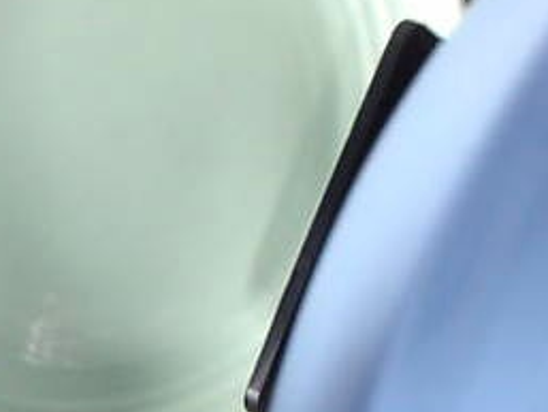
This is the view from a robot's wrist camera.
From the camera's point of view, is the spot at pixel (x=519, y=366) or the spot at pixel (x=69, y=127) farther away? Answer in JSON.
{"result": "spot at pixel (x=69, y=127)"}
Between the spot at pixel (x=519, y=366) and the green plate at pixel (x=35, y=152), what's the distance in mm? Roughly is fine. Answer in JSON.
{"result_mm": 147}
Is the distance from the camera to the spot at pixel (x=480, y=9) smaller than the distance from the camera to the green plate at pixel (x=35, y=152)? Answer in JSON.
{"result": true}
Tell me which of the spot at pixel (x=357, y=150) and the spot at pixel (x=337, y=109) is more distant from the lens. Answer in JSON.
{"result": "spot at pixel (x=337, y=109)"}
The spot at pixel (x=374, y=265) or the spot at pixel (x=252, y=20), farther from camera? Answer in JSON.
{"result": "spot at pixel (x=252, y=20)"}
need distance the spot at pixel (x=480, y=9) to the spot at pixel (x=252, y=20)
I need it in mm. Roughly is fine. Answer in JSON.
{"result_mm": 161}
